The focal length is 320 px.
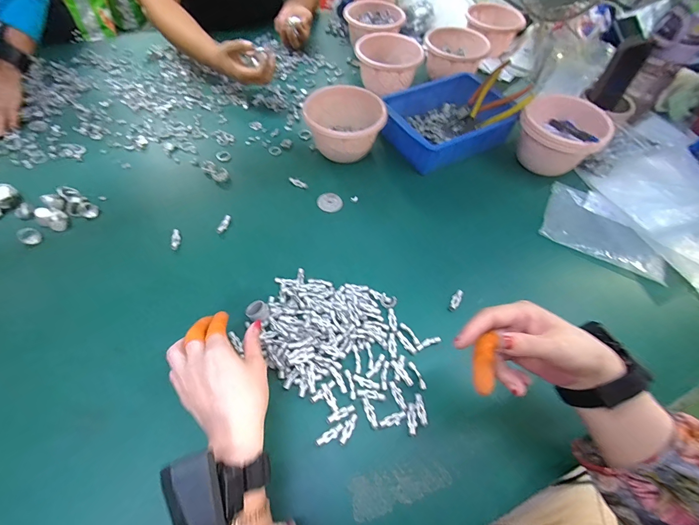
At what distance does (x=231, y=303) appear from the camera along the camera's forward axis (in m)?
0.46

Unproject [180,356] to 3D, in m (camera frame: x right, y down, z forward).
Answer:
(-0.169, 0.095, 0.323)

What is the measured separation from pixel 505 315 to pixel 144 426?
1.358 feet

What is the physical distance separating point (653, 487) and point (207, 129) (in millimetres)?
834

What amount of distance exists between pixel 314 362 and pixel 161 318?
221 mm

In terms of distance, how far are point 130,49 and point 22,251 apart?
606mm

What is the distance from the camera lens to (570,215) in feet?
1.95

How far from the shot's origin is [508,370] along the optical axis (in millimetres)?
288

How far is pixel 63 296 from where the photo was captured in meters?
0.45

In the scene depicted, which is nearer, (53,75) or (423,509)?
(423,509)

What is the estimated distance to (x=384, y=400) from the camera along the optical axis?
393mm

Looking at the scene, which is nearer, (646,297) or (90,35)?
(646,297)

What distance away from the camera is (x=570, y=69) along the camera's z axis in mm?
785

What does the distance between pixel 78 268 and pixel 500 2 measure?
1233 mm

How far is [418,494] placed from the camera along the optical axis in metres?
0.35

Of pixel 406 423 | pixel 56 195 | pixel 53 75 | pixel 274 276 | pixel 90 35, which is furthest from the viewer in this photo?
pixel 90 35

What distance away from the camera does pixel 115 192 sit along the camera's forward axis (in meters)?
0.57

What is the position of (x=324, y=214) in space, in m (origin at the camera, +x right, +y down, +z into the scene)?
(-0.043, -0.083, 0.564)

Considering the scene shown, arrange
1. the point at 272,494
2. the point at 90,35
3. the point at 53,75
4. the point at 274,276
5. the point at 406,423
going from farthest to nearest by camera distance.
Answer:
the point at 90,35 → the point at 53,75 → the point at 274,276 → the point at 406,423 → the point at 272,494

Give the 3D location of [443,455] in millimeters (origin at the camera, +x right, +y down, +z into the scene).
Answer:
(107, 222, 367)

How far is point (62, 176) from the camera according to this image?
0.57 meters

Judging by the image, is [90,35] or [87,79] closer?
[87,79]

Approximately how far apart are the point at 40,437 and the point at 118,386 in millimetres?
84
